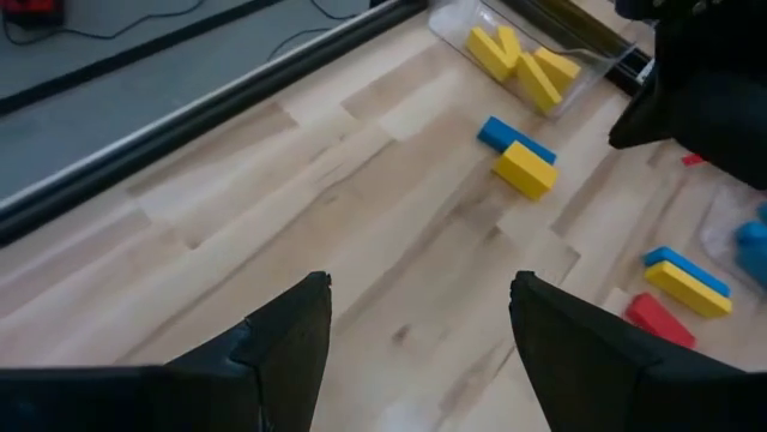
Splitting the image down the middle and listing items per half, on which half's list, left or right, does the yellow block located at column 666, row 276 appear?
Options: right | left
right

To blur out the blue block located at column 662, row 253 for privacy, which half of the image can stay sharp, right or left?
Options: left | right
left

